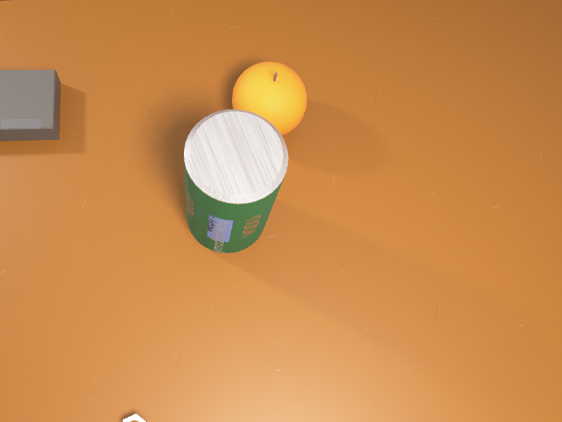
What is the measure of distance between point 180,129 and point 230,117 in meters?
0.139

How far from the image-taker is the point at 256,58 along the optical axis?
1.647ft

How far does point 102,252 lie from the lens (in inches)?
16.41

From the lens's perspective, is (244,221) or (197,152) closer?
(197,152)

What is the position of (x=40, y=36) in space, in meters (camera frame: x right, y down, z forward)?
(-0.217, -0.157, 0.475)

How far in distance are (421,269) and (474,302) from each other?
0.171 feet

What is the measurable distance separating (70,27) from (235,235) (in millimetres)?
263

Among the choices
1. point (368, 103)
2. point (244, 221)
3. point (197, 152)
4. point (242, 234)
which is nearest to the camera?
point (197, 152)

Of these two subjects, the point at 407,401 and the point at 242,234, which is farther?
the point at 407,401

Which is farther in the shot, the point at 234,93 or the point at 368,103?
the point at 368,103

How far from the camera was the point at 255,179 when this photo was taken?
32.5 cm

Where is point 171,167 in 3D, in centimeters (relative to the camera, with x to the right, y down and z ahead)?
(-9.4, -3.7, 45.0)

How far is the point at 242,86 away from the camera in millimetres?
432

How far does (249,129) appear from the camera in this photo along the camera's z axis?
1.104 ft

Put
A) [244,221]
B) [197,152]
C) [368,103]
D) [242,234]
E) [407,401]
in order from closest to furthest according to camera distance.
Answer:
[197,152], [244,221], [242,234], [407,401], [368,103]

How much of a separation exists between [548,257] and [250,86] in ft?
1.006

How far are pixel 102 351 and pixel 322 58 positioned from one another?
0.330 m

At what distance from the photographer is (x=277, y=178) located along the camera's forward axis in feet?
1.079

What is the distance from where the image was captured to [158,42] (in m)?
0.491

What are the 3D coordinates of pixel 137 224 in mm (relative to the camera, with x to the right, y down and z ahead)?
(-117, 11, 429)

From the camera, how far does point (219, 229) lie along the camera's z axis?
0.373 meters

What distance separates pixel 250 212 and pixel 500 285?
25.0cm

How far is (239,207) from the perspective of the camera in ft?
1.082
